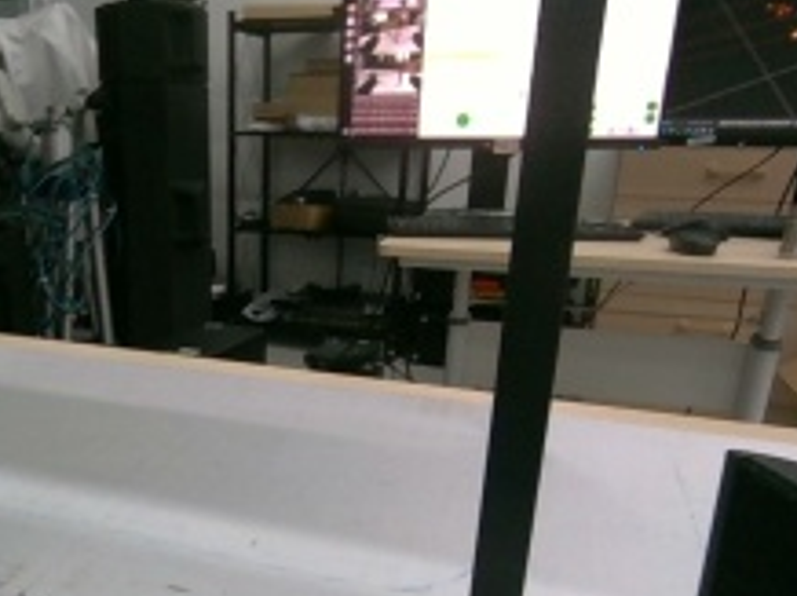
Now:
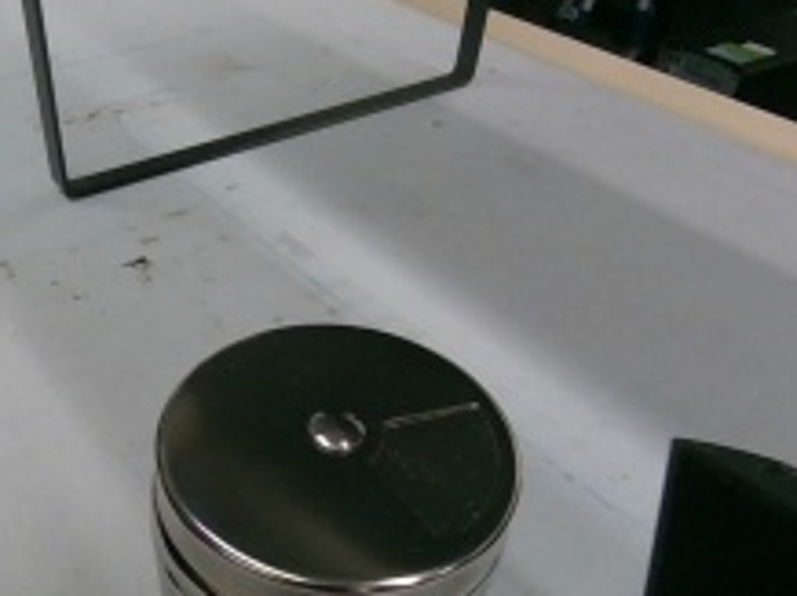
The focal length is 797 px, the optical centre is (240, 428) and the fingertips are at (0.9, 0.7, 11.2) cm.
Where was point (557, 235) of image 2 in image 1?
[10, 419]
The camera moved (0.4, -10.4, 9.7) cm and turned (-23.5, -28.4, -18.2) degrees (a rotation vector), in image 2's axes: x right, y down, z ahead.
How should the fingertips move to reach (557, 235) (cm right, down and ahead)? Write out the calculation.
Same point in image 1: (10, 419)
Lens distortion: small
With the camera's turn undone = (10, 419) rotated by (23.5, 28.4, 18.2) degrees = (484, 58)
Shift in y = 58 - 235 = -177 px
Pixels from centre = 58 - 428 = -370 px
Depth = (focal length * move down - pixels from centre * move ahead) / shift = (797 * (-10.4) - (-370) * 9.7) / (-177) = (-8288.8 - (-3589)) / (-177) = -4699.8 / (-177) = 26.6 cm
Right of the camera = (x - centre x) * depth / focal length = (557 - 240) * 26.6 / 797 = 10.6 cm
Down from the camera = (y - centre y) * depth / focal length = (235 - 428) * 26.6 / 797 = -6.4 cm
From the fingertips = (right, down, depth) - fingertips = (10.6, -6.4, 26.6) - (0.9, 0.7, 11.2) = (9.7, -7.1, 15.4) cm
Between the fingers? no
